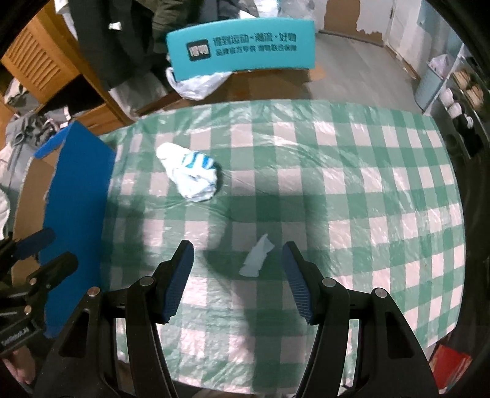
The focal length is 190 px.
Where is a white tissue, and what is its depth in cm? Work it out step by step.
Position in the image: (254, 261)
Edges: (246, 276), (267, 238)
Size in the image = sqrt((267 - 246)**2 + (276 - 238)**2) = 43 px
True size ~ 5.0 cm
Depth = focal length * true size / size in the image = 190 * 5.0 / 43 = 22.1 cm
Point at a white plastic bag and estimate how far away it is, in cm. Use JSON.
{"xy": [194, 89], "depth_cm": 39.0}
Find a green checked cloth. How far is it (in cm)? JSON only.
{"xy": [358, 184], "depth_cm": 21.4}
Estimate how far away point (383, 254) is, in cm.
18.1
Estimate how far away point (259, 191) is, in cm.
23.4
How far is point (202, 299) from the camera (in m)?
0.200
